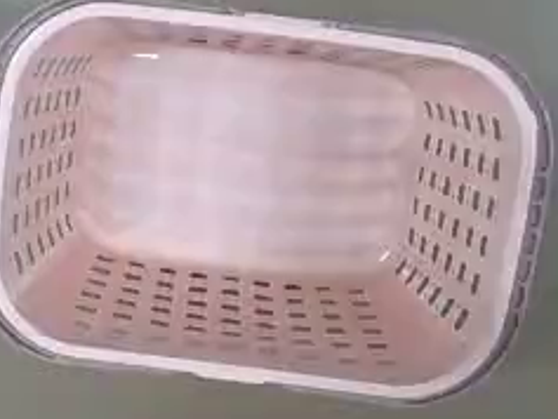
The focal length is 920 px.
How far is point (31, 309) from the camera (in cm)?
50.9
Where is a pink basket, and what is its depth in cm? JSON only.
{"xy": [248, 24], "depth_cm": 47.2}
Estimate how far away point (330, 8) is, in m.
0.64
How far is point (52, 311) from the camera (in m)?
0.53
